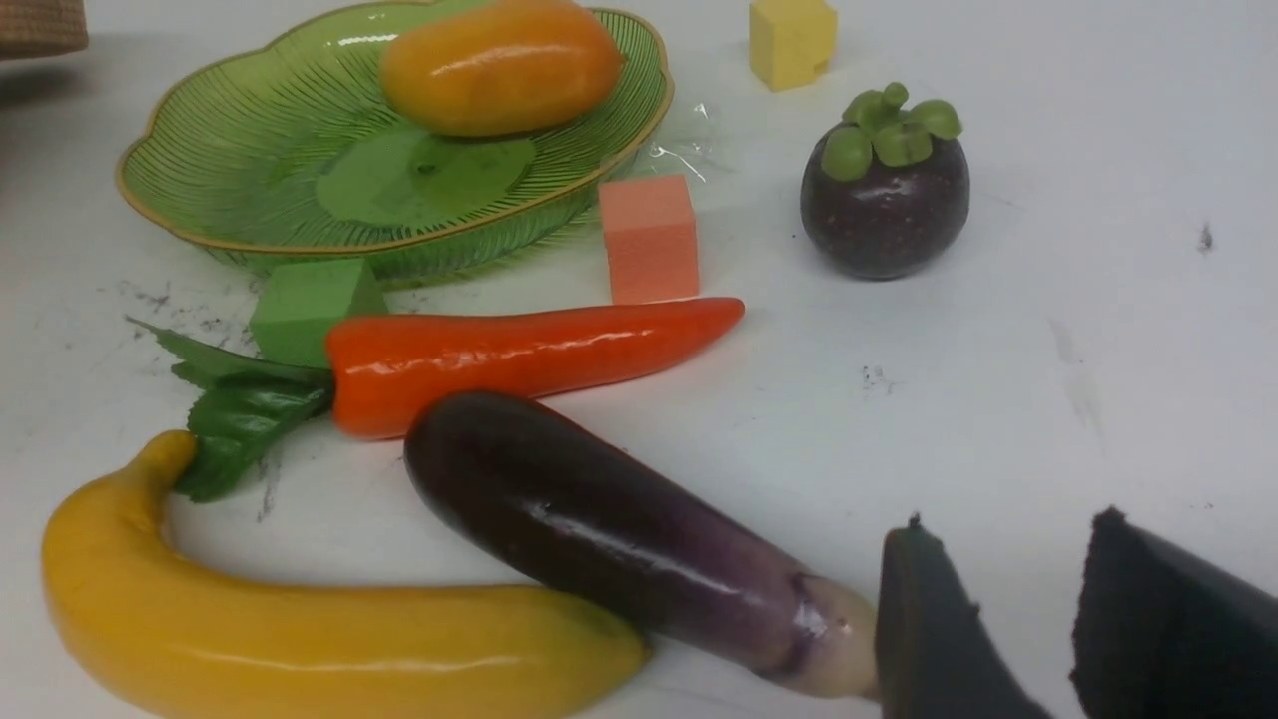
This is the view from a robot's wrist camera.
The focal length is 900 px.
- in terms of distance from the camera, is the yellow banana farther or closer than the green cube at column 304, row 310? Answer in JSON.
- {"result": "closer"}
- Which way, up or down in the image, would the purple eggplant have to slide to end up at the dark mangosteen? Answer in JSON.
- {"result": "up"}
- For a robot that picked up the salmon cube at column 651, row 241, which way would it carry it to reach the yellow banana, left or right in the frame? Answer in JSON.
- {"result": "left"}
- The salmon cube at column 651, row 241 is fixed in place. Closer to the camera or farther from it: which way does the yellow banana have to go to reach it? Answer in JSON.
- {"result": "farther"}
